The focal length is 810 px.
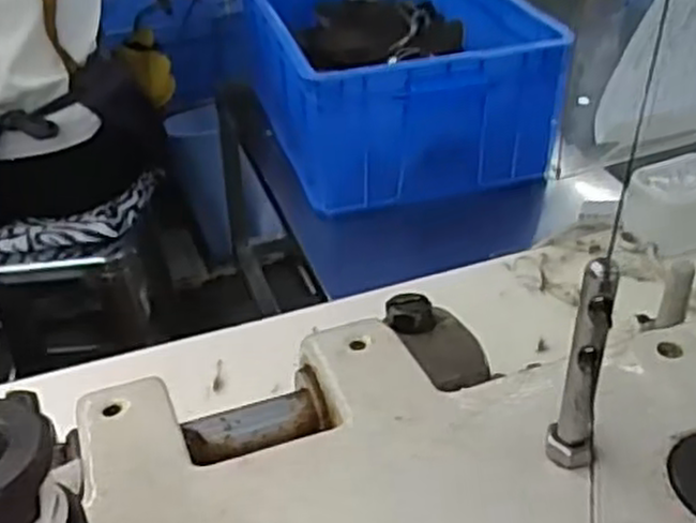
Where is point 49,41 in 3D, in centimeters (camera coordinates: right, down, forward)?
(-38.7, -28.5, 104.3)

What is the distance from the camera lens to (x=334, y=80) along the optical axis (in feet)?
3.32

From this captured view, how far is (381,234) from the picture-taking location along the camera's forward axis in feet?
3.60

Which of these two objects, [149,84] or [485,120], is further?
[149,84]

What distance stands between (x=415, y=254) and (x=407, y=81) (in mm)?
222

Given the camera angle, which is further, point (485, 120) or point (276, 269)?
point (276, 269)

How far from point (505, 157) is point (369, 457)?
102.6cm

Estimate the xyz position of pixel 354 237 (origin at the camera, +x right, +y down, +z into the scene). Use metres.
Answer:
(0.009, -0.032, 1.091)

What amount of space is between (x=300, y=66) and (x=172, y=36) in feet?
2.87

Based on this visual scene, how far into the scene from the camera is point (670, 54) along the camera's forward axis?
0.53m

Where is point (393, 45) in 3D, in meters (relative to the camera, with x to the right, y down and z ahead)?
(0.069, -0.330, 1.252)

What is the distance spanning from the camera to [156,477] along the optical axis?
145 millimetres

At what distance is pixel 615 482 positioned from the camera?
13.6 centimetres

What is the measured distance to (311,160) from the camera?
1.10 m

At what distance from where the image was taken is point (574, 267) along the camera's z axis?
1.837 feet

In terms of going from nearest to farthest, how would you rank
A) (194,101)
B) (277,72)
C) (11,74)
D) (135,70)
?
(11,74) < (277,72) < (135,70) < (194,101)

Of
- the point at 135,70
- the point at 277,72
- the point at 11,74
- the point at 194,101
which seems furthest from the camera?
the point at 194,101

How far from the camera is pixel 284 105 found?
1.20 metres

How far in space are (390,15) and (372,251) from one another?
0.47m

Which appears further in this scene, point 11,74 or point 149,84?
point 149,84

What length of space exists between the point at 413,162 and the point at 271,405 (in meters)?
0.95

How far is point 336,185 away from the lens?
3.595ft

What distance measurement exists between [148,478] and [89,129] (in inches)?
41.38
